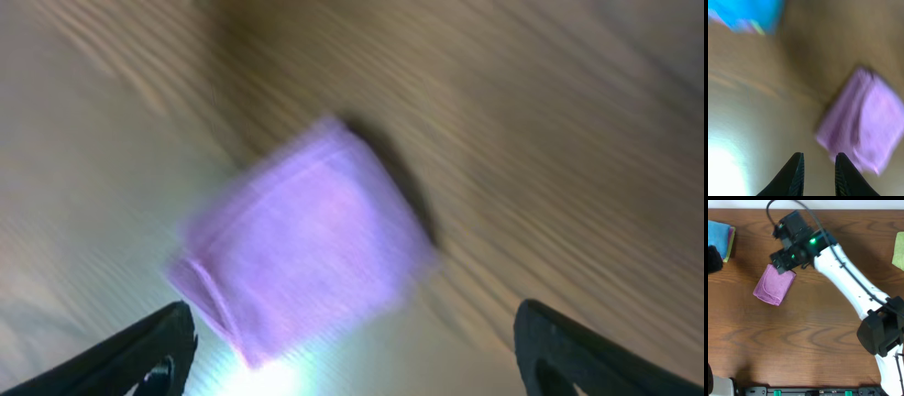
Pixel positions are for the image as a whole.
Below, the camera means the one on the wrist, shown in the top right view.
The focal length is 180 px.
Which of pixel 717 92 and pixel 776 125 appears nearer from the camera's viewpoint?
pixel 717 92

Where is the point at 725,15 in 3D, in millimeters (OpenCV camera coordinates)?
(-86, -88, 194)

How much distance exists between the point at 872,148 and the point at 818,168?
0.097 metres

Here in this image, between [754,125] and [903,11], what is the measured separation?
1.138 ft

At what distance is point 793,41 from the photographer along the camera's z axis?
28.1 centimetres

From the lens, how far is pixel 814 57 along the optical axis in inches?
11.44

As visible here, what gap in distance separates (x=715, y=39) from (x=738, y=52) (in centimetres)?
3.4

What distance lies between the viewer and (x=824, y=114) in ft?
0.981

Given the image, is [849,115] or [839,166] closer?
[839,166]

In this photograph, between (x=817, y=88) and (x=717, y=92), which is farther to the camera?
(x=817, y=88)

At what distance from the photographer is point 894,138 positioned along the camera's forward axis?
0.923ft

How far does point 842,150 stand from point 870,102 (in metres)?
0.086

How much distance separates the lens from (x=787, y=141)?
285mm

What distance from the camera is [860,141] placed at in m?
0.266

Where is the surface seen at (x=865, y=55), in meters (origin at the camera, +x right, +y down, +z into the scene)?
(0.108, -0.077, 0.314)

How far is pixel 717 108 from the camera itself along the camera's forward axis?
258 mm

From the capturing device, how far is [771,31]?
27.2cm
